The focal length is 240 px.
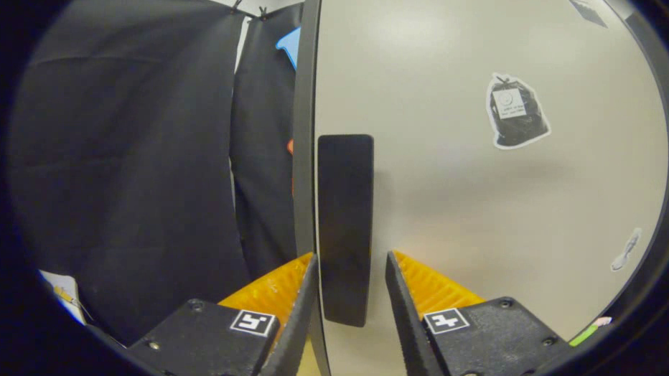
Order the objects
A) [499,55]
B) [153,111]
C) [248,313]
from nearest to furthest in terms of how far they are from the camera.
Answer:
[248,313] < [499,55] < [153,111]

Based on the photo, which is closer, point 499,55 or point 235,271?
point 499,55

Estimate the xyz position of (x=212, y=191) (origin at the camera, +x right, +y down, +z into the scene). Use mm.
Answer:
(-466, 27, 788)

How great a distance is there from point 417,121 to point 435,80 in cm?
3.3

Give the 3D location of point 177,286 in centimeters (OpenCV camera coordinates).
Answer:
(-61.8, 46.0, 67.1)

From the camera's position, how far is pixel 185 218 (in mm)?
720

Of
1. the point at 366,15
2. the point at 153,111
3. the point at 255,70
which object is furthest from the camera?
the point at 255,70

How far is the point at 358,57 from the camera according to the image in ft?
0.45

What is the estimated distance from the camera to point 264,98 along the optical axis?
78.4cm

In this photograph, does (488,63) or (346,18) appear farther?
(346,18)

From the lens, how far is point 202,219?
0.77m

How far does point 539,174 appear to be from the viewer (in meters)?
0.10

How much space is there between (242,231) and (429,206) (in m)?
0.89

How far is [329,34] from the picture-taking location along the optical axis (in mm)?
143

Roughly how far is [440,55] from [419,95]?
0.04 metres

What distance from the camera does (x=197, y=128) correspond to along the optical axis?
2.385 feet

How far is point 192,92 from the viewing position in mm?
689

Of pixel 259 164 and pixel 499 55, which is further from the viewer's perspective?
pixel 259 164

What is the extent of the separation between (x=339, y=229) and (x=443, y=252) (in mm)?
69

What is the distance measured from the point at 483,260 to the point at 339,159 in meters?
0.12

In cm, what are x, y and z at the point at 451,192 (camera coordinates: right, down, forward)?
(6.9, 0.4, 12.4)

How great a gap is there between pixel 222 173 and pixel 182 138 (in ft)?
0.72

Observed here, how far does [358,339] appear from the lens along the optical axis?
0.529ft
